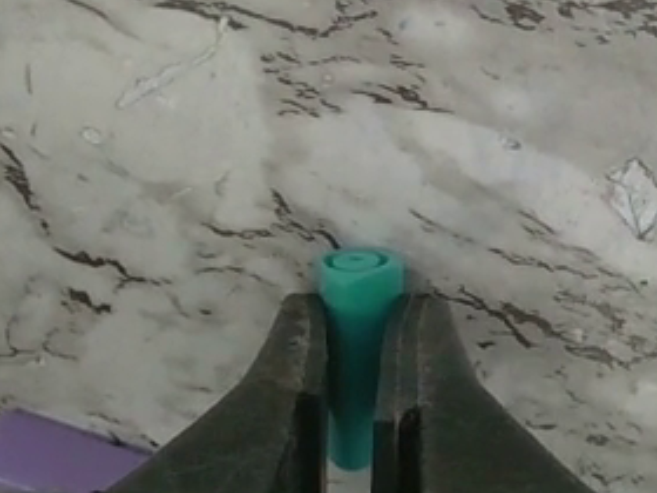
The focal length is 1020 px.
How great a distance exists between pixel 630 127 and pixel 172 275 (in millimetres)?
70

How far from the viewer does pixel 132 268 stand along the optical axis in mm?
154

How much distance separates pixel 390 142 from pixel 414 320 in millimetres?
28

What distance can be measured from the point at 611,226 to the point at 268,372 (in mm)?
60

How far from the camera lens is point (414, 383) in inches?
4.18

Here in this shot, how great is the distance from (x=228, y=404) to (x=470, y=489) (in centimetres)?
3.1

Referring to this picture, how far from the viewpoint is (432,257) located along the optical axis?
14.9 cm

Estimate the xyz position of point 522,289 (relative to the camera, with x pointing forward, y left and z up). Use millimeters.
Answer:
(150, -29, -6)

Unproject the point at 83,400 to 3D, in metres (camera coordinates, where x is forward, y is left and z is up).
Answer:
(0.162, 0.037, -0.024)

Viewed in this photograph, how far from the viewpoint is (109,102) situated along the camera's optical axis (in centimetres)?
14.6

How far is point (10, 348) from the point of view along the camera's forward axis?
6.33 inches

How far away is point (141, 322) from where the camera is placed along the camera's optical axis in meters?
0.16

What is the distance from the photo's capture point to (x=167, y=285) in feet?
0.51

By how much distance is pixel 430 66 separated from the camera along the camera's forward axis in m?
0.14

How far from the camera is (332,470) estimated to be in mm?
93

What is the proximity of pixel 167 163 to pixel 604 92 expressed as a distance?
0.06m

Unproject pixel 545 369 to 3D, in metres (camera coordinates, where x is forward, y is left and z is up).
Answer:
(0.153, -0.033, -0.019)
